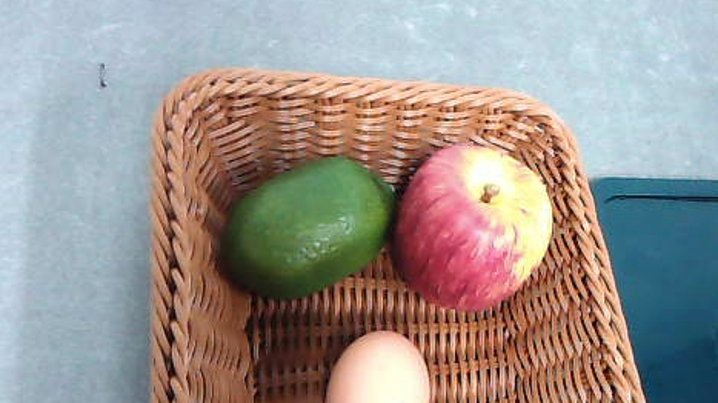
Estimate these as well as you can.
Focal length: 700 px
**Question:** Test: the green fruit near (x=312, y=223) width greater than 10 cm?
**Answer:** no

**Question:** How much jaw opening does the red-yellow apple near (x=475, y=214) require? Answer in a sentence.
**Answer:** The real-world width of the red-yellow apple near (x=475, y=214) is close to 6.6 cm.

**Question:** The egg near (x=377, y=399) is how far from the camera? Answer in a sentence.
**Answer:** From the viewpoint of this photo, the egg near (x=377, y=399) is 28.2 cm away.

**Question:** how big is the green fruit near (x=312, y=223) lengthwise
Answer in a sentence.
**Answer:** The span of the green fruit near (x=312, y=223) along its longest direction is 8.1 cm.

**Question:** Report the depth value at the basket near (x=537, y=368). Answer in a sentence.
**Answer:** Along the camera's viewing axis, the basket near (x=537, y=368) is 33.7 cm out.

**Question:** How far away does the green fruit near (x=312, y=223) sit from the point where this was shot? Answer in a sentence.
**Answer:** The distance between the lens and the green fruit near (x=312, y=223) is 29.0 cm.

